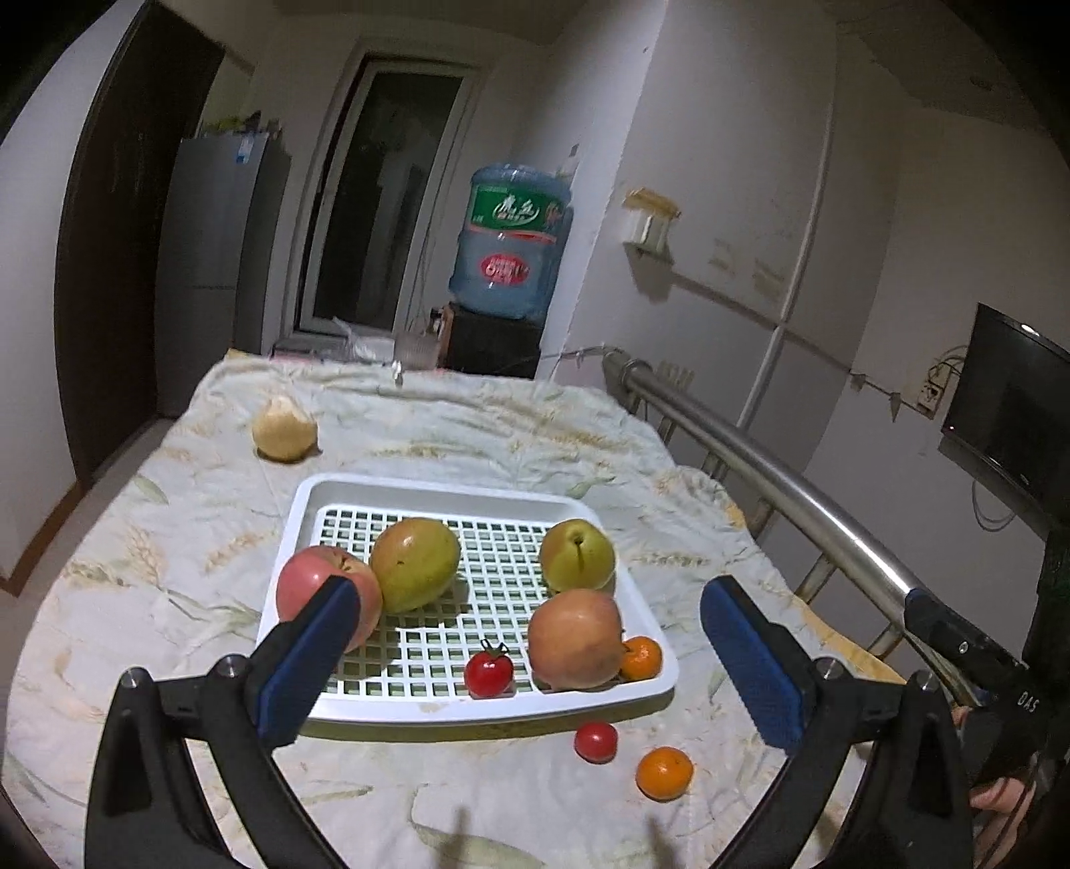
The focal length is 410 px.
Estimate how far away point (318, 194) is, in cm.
188.5
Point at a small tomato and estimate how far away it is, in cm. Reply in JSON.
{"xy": [489, 672], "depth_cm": 24.6}
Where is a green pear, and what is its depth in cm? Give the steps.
Pixel: (576, 555)
Edge pixels: (539, 557), (615, 554)
Span in the image = sqrt((615 - 539)^2 + (557 - 554)^2) = 76 px
Physical span ≈ 6.7 cm
Distance from the camera = focal length * physical span / span in the image = 410 * 6.7 / 76 = 36.1 cm
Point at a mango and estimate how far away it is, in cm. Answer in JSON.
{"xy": [415, 565], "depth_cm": 28.4}
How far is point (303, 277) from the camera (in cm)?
211.2
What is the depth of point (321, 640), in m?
0.082
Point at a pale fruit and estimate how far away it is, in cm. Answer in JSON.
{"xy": [285, 430], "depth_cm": 41.4}
